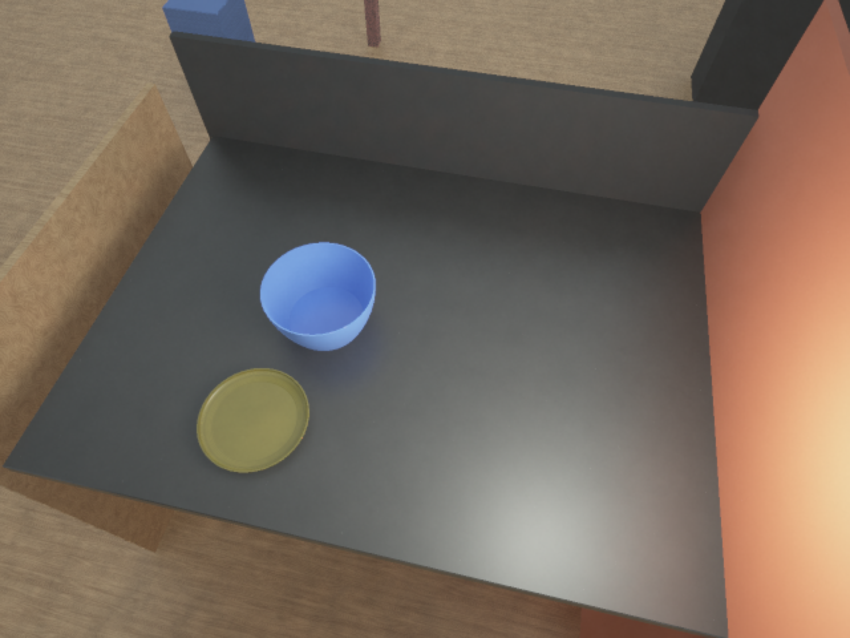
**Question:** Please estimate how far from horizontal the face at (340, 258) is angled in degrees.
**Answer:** ~78 deg

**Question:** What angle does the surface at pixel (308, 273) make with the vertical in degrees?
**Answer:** ~18 deg

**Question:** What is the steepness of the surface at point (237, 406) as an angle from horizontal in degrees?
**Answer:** ~0 deg

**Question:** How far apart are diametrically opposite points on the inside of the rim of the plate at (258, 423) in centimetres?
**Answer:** ~19 cm

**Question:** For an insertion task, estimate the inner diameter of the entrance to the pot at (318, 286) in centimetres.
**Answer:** ~21 cm

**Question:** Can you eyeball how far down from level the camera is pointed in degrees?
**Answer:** ~58 deg

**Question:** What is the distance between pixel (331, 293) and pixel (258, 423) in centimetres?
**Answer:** ~30 cm

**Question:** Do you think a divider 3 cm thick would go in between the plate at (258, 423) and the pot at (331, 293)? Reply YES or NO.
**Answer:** YES

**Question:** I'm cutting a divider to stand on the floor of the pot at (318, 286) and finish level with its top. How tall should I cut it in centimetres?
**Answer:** ~10 cm

